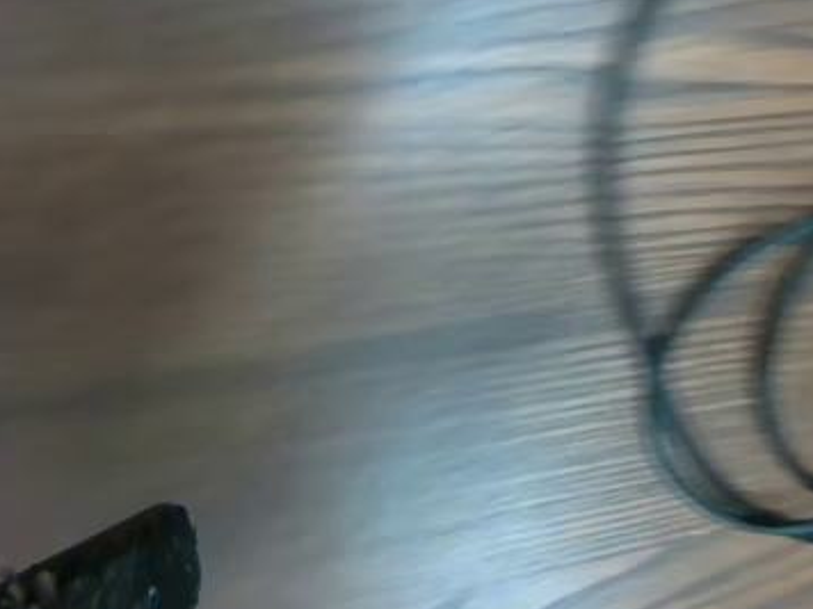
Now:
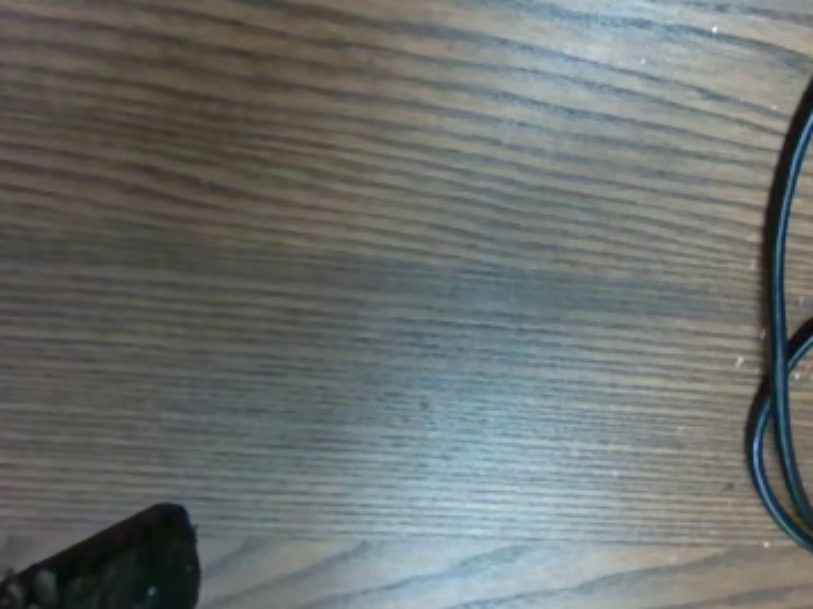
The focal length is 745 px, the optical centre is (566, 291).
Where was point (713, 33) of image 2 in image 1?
[489, 70]
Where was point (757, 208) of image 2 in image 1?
[583, 220]
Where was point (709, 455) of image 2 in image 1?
[613, 462]
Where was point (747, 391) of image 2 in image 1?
[630, 393]
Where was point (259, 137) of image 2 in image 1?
[77, 275]
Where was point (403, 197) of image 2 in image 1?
[236, 296]
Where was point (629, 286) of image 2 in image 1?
[484, 324]
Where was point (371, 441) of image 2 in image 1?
[276, 534]
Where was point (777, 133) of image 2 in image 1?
[583, 146]
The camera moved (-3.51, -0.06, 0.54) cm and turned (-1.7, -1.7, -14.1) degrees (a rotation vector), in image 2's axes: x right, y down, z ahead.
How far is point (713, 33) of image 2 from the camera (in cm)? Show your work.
In image 1: (489, 70)
Lens distortion: small
Corrected for the turn = (489, 70) rotated by (1.7, 1.7, 14.1) degrees = (570, 37)
Parallax in x = 570 - 713 = -143 px
Pixels from centre = 570 - 566 = 4 px
Depth = (focal length × move right - pixels from centre × move ahead) / parallax = (745 × (-3.51) - 4 × 0.54) / (-143) = (-2614.95 - 2.16) / (-143) = -2617.11 / (-143) = 18.3 cm
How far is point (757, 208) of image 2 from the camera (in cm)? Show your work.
In image 1: (583, 220)
Lens distortion: small
Corrected for the turn = (583, 220) rotated by (1.7, 1.7, 14.1) degrees = (625, 207)
Parallax in x = 625 - 757 = -132 px
Pixels from centre = 625 - 566 = 59 px
Depth = (focal length × move right - pixels from centre × move ahead) / parallax = (745 × (-3.51) - 59 × 0.54) / (-132) = (-2614.95 - 31.86) / (-132) = -2646.81 / (-132) = 20.1 cm
